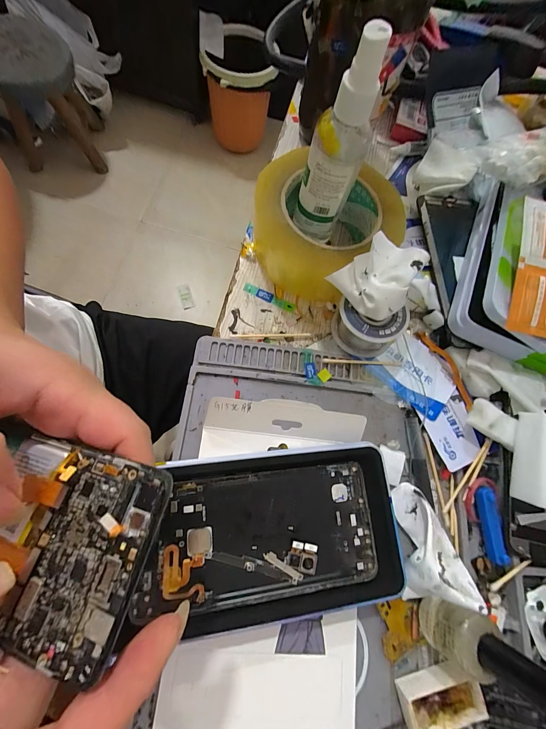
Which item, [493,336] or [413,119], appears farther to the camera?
[413,119]

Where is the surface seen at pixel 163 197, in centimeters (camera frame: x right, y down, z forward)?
(-43.7, -66.6, 114.8)

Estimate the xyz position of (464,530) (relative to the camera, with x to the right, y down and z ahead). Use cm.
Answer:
(14.5, 12.6, 21.9)

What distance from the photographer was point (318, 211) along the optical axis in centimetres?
23.1

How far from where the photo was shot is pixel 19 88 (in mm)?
831

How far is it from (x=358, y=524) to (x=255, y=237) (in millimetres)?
247

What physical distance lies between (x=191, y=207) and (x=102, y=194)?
1.076 feet

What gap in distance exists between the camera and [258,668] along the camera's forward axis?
0.18 meters

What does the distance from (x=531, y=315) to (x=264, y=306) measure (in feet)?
0.66

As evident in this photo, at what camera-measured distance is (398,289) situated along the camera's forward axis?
205 mm

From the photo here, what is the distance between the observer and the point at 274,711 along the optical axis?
0.561 feet

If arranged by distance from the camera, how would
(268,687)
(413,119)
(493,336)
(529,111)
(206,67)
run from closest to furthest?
(268,687) → (493,336) → (413,119) → (529,111) → (206,67)

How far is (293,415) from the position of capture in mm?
208

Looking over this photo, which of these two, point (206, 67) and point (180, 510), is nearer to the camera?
point (180, 510)

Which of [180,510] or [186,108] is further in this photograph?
[186,108]

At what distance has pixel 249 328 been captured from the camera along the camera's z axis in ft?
0.80

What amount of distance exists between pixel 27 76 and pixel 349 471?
133.4cm

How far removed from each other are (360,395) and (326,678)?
183mm

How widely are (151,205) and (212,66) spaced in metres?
0.48

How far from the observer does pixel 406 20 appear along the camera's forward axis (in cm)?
22.5

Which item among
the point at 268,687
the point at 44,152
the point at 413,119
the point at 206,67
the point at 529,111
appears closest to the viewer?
the point at 268,687

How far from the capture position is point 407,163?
324 millimetres

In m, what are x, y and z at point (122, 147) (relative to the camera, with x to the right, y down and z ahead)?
(-0.625, -0.899, 1.195)
